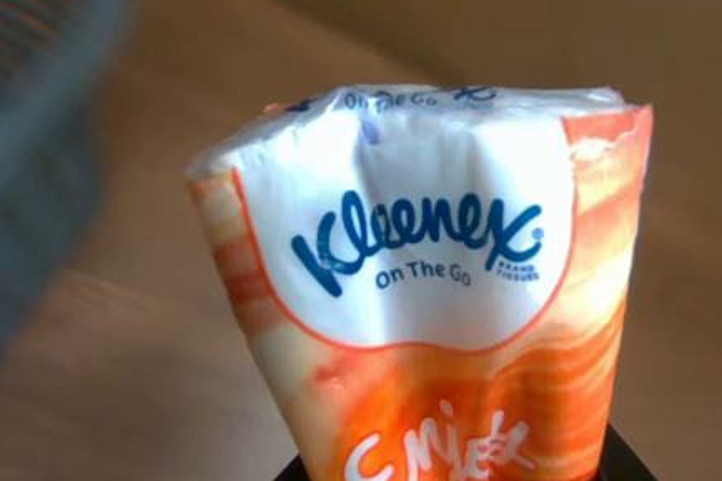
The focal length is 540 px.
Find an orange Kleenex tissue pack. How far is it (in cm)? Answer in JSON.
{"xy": [416, 208], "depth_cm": 5.9}
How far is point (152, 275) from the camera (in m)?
0.498
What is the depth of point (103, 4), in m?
0.273
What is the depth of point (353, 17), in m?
0.652
